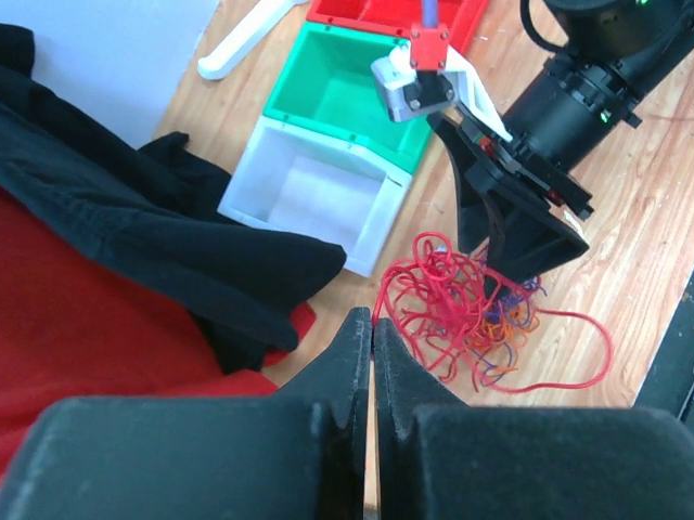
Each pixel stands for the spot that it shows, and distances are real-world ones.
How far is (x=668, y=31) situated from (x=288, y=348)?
31.0cm

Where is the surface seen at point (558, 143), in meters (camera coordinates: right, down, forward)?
(0.123, -0.068, 0.265)

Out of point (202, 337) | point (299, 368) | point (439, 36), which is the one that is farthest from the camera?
point (299, 368)

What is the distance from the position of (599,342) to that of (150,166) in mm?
534

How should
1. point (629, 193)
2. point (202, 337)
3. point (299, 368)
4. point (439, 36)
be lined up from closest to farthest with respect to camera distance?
point (439, 36), point (629, 193), point (202, 337), point (299, 368)

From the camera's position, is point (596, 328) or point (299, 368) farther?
point (299, 368)

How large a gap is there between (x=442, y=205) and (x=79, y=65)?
1.570ft

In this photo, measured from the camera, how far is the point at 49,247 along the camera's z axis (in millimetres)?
448

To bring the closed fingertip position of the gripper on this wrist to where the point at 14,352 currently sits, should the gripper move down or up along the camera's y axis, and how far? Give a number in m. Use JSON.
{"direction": "down", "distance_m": 0.040}

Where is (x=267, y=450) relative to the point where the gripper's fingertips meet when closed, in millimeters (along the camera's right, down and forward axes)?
(-14, -7, -116)

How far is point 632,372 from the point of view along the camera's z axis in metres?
0.408

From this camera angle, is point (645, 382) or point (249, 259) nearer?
point (249, 259)

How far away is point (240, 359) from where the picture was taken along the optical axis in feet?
1.645

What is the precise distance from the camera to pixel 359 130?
1.877 ft

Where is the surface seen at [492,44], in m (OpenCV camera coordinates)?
(0.167, -0.246, 0.526)

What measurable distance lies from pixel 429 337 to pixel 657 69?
309 mm

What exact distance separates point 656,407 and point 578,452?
46.4cm

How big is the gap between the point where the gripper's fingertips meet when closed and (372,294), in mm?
378

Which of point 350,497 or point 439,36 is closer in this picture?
point 350,497

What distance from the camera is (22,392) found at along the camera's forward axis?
0.933 ft

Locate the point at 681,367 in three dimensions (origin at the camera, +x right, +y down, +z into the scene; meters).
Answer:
(0.298, 0.096, 0.395)

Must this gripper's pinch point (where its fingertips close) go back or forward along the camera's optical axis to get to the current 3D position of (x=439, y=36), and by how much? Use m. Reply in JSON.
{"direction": "forward", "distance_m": 0.081}

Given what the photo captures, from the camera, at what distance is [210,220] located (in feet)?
1.980

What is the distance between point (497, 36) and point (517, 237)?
0.343 m

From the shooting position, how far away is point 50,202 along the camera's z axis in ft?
0.728

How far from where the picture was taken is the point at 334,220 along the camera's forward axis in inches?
22.09

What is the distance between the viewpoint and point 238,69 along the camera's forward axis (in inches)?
26.50
